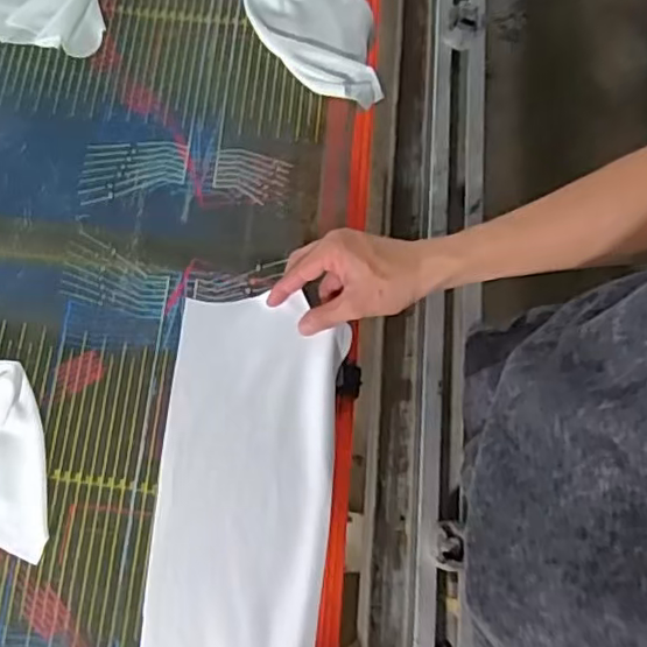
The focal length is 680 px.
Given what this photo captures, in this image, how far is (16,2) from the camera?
69.7 centimetres

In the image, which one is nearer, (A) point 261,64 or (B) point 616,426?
(B) point 616,426

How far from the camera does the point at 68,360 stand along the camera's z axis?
1.982ft

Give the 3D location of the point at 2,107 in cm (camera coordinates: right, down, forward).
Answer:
(-33.3, -22.4, 65.5)

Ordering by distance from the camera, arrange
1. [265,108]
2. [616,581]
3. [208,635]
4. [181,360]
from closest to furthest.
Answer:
1. [616,581]
2. [208,635]
3. [181,360]
4. [265,108]

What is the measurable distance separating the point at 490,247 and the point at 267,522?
0.297 meters

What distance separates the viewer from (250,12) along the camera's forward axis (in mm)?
750

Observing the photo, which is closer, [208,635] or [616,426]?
[616,426]

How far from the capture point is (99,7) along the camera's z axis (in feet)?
2.372

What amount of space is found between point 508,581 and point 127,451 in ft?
1.103

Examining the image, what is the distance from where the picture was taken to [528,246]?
1.844ft

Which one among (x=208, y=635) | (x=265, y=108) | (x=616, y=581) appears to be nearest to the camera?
(x=616, y=581)

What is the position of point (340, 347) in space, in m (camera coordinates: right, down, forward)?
(0.010, 0.023, 0.658)

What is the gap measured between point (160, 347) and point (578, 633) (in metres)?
0.411

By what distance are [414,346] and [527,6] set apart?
4.863 feet

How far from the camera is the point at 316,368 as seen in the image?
0.638 metres

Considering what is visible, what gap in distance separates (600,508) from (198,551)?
0.344m

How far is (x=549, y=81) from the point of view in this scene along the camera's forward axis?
1.778 metres

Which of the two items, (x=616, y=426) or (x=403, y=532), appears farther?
(x=403, y=532)

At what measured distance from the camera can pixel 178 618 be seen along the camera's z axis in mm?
567

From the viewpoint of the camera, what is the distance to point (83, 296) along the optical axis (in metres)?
0.628

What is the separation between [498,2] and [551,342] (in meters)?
1.782

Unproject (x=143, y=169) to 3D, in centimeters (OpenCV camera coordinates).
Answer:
(-18.7, -15.8, 67.9)
